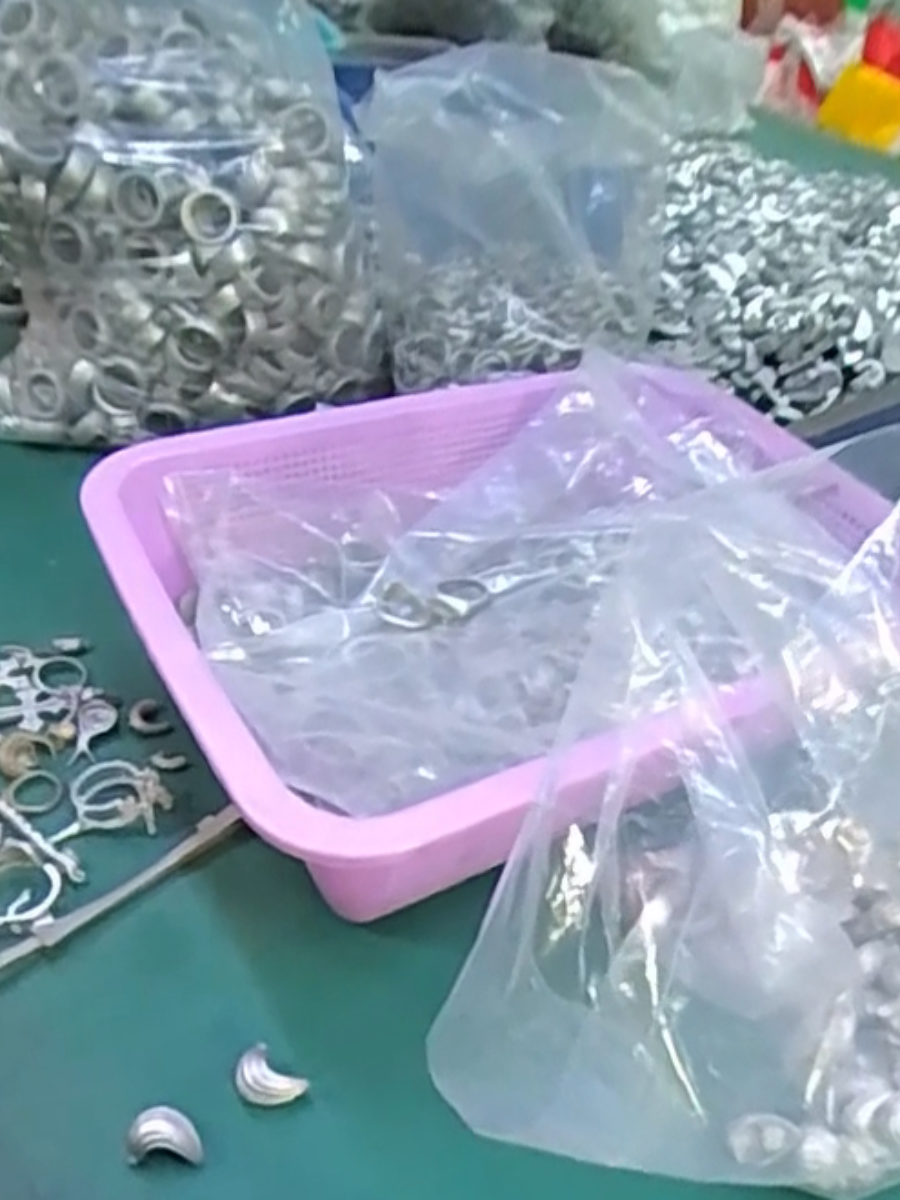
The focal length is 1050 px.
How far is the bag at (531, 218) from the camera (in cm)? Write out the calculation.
Opposite edges: (506, 43), (506, 376)
Physical span ~ 17.5 cm
Apparent span = 376 - 43 = 333 px
Distance from the camera = focal length * physical span / apparent span = 1050 * 17.5 / 333 = 55.2 cm
